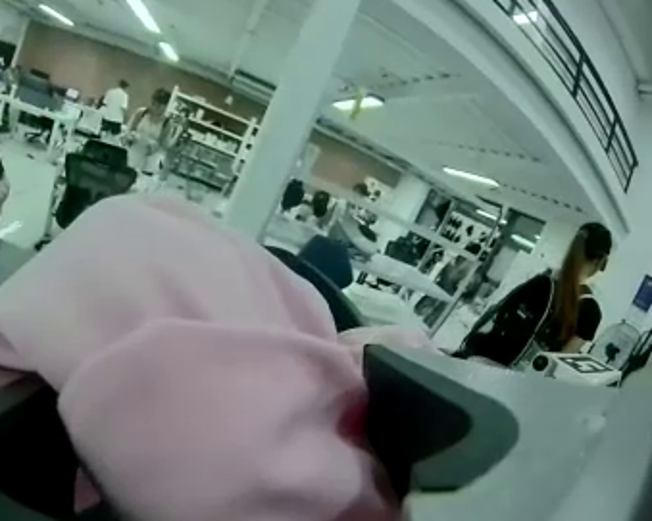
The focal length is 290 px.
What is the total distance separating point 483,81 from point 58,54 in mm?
7088

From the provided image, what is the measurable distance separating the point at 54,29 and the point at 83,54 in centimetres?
93.4

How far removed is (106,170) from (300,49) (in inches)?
64.50

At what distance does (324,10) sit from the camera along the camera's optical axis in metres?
1.351

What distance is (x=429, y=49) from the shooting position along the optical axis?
2.000 metres

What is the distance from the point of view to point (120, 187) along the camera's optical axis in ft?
5.809

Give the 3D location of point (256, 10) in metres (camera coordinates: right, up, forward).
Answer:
(-0.543, 2.495, 2.197)

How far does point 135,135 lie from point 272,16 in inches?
81.39

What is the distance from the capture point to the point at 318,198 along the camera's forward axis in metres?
2.692

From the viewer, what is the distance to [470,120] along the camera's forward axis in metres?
3.353

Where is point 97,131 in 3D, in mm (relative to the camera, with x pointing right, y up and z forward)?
(-4531, 2530, 4227)

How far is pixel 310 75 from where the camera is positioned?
1.502m

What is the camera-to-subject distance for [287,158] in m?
1.666

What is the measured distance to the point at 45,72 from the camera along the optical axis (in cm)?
319.8

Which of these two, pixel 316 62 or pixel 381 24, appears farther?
pixel 381 24
